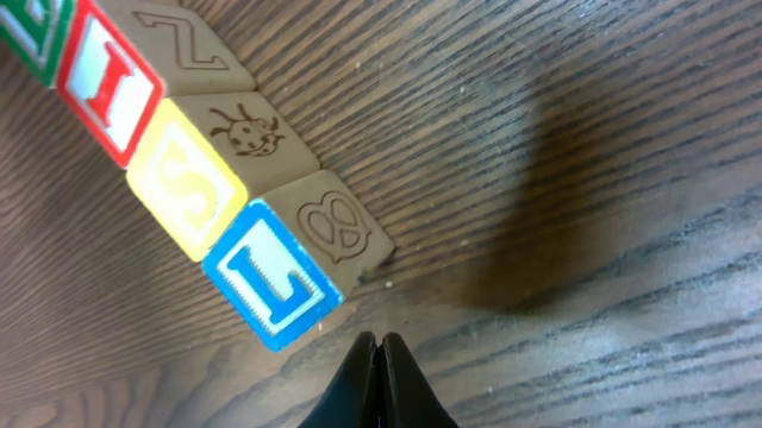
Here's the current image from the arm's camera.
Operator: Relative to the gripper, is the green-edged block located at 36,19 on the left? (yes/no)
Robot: yes
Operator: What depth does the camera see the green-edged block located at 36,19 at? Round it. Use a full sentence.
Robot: The image puts the green-edged block located at 36,19 at a depth of 4 inches.
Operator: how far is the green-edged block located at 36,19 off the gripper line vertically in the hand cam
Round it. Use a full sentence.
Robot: Relative to where the jaws point in the wrist view, the green-edged block located at 36,19 is 3 inches up.
